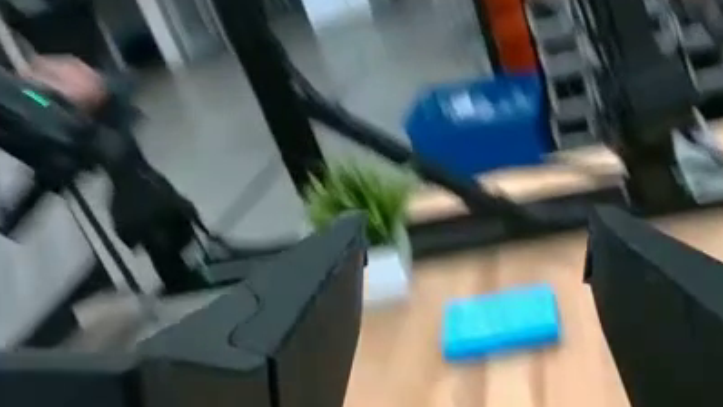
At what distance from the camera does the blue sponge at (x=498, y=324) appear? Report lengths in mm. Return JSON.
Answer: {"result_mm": 521}
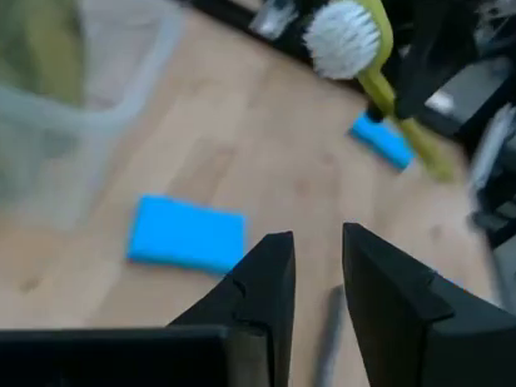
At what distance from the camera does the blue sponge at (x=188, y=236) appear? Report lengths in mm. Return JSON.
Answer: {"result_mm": 363}
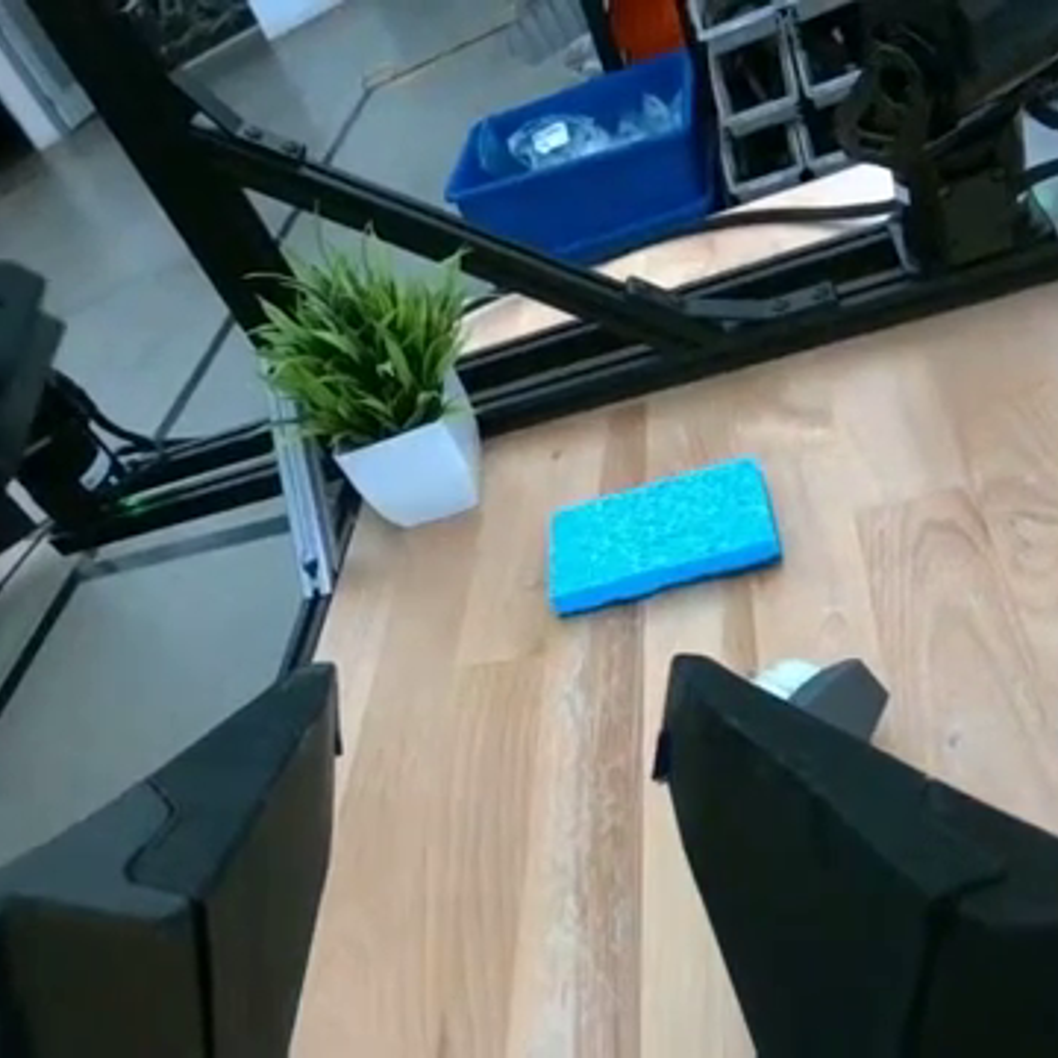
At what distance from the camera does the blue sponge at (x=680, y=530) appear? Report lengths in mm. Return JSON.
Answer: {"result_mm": 436}
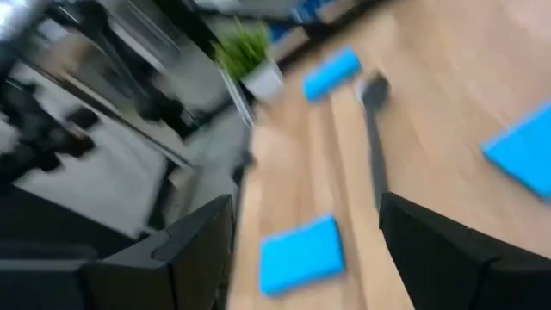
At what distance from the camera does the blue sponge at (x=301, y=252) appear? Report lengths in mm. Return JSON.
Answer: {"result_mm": 305}
